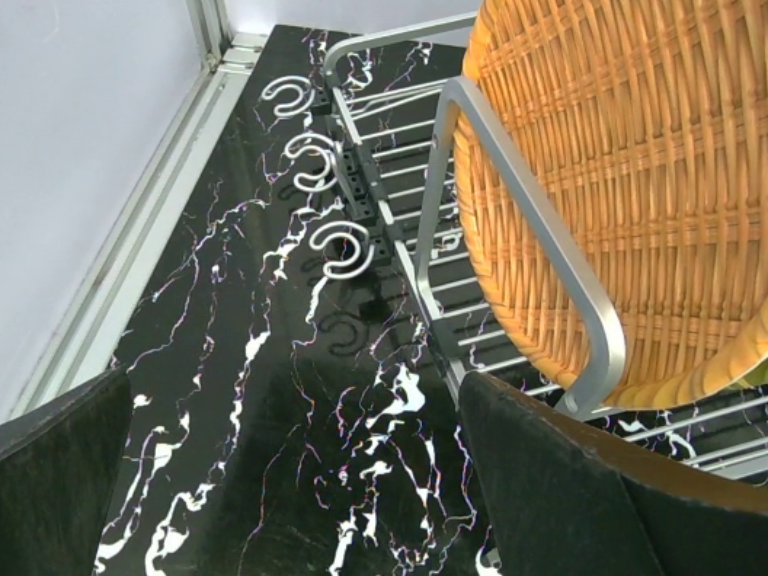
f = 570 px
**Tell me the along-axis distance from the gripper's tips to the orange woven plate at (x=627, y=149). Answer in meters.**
Estimated 0.084 meters.

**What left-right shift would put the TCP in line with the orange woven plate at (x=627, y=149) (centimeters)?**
Close to 10.9 centimeters right.

